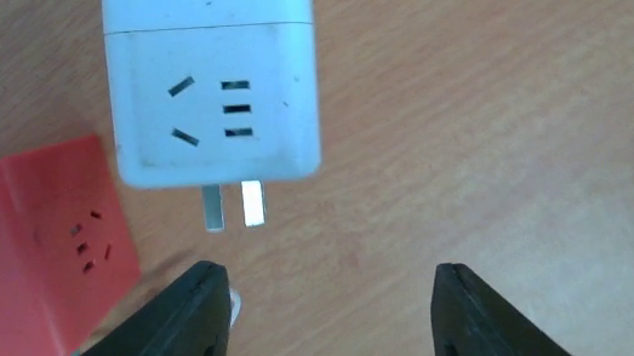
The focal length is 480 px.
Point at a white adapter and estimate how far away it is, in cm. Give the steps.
Location: (212, 50)
Edge pixels: (112, 106), (316, 95)
Size in the image = sqrt((316 - 112)**2 + (106 - 95)**2) = 204 px
Actual size ~ 5.5 cm
Depth = focal length * actual size / size in the image = 480 * 5.5 / 204 = 12.9 cm
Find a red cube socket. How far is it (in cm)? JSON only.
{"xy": [39, 250], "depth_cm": 12.9}
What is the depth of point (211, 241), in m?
0.188
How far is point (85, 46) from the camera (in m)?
0.179
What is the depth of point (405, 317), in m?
0.193
